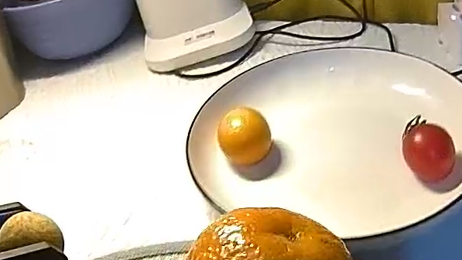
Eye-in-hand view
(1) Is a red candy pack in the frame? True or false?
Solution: False
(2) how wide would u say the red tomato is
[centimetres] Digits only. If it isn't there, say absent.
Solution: 3.0
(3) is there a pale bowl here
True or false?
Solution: True
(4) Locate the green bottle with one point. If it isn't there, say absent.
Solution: absent
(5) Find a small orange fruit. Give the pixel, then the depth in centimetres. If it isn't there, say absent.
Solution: (244, 136), 27.8 cm
